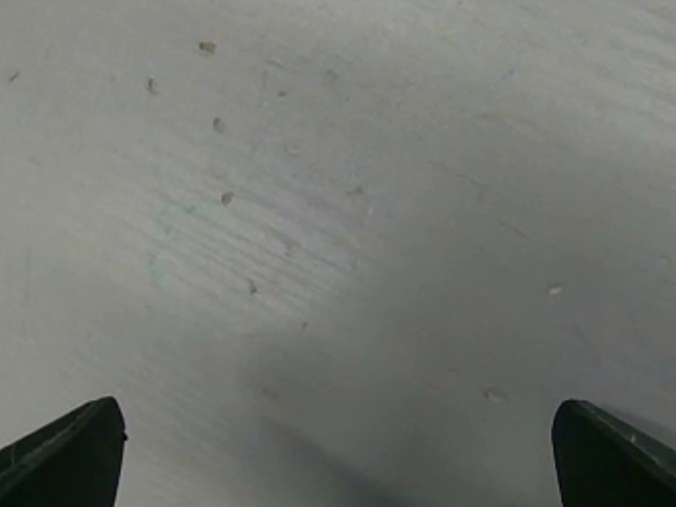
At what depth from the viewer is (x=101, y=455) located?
133 millimetres

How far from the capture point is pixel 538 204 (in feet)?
0.510

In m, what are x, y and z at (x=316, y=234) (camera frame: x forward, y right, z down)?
(0.170, -0.005, -0.004)

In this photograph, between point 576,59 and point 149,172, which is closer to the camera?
point 576,59

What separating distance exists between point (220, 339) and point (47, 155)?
0.196 feet

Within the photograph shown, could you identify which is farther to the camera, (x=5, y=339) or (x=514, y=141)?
(x=5, y=339)

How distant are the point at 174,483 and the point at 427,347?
0.072 metres

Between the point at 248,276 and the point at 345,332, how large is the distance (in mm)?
25

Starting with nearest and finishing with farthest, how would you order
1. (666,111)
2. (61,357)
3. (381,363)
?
(666,111) < (381,363) < (61,357)

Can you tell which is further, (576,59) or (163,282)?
(163,282)

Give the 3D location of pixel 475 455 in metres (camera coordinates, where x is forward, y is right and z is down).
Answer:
(0.164, 0.029, 0.043)

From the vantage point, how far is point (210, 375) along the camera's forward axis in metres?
0.182

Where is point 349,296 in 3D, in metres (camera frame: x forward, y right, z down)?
(0.169, 0.002, 0.009)

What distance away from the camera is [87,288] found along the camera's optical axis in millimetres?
189

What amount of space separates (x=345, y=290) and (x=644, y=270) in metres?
0.060

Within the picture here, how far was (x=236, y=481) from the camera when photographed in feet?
0.599

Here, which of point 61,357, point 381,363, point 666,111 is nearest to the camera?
point 666,111

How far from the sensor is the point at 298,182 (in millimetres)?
170

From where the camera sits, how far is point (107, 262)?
7.34 inches

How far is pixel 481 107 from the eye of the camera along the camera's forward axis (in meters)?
0.157

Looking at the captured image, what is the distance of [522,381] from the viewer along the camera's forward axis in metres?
0.160

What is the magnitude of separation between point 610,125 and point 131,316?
113 mm

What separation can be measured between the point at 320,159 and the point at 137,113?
1.74 inches
